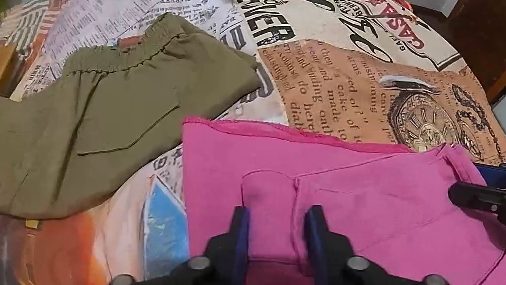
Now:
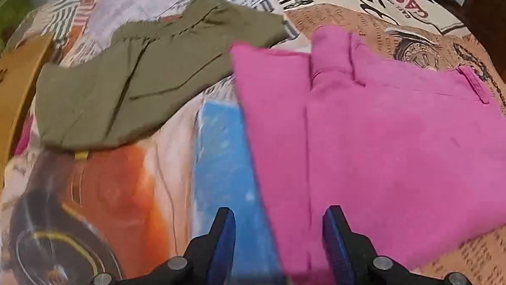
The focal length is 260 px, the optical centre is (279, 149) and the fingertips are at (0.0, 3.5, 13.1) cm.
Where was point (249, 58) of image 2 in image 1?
[201, 140]
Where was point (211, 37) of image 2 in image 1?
[171, 74]
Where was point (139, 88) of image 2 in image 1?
[87, 143]
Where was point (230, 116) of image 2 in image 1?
[177, 227]
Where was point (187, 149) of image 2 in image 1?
[135, 252]
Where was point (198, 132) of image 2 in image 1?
[144, 238]
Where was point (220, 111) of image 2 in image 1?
[167, 213]
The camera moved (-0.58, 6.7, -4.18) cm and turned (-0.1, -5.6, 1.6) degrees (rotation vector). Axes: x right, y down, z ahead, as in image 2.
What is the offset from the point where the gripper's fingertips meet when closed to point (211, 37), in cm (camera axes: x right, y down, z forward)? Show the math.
In image 1: (171, 74)
Lens distortion: too large to triangulate
Estimated depth ≈ 30.3 cm
Right of the camera ≈ -8.7 cm
Down from the camera ≈ -14.3 cm
From the fingertips = (right, down, depth) − fingertips = (-8.7, -14.3, 30.3) − (0.0, 3.5, 13.1) = (-8.7, -17.8, 17.2) cm
Would the fingertips close on that exact spot? no
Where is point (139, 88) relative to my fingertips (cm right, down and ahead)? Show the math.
In image 1: (87, 143)
Lens distortion: too large to triangulate
Estimated depth ≈ 26.2 cm
Right of the camera ≈ -16.1 cm
Down from the camera ≈ -6.9 cm
From the fingertips = (right, down, depth) − fingertips = (-16.1, -6.9, 26.2) − (0.0, 3.5, 13.1) = (-16.1, -10.4, 13.1) cm
Would the fingertips close on that exact spot? no
